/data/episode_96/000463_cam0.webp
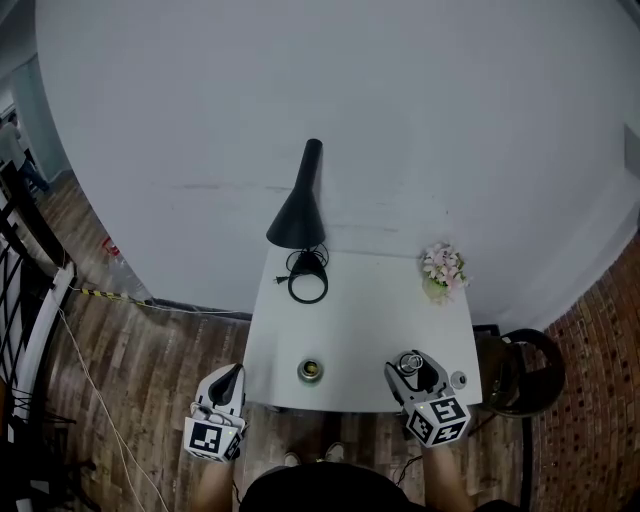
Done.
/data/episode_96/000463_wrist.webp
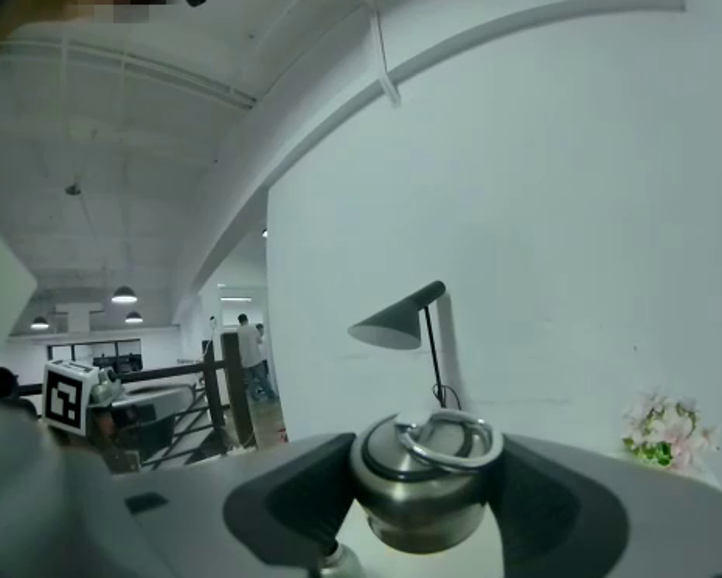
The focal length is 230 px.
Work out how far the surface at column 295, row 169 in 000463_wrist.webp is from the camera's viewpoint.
4.5 feet
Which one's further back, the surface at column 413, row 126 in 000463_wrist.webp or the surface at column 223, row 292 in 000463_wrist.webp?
the surface at column 223, row 292 in 000463_wrist.webp
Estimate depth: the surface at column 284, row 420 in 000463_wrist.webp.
4.2 feet
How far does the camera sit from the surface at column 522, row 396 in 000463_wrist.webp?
1.5 feet
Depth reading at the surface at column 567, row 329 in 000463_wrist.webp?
1.3 feet
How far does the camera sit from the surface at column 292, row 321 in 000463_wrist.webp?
4.0 feet
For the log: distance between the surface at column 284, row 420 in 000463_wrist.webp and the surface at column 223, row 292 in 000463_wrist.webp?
14.9 feet
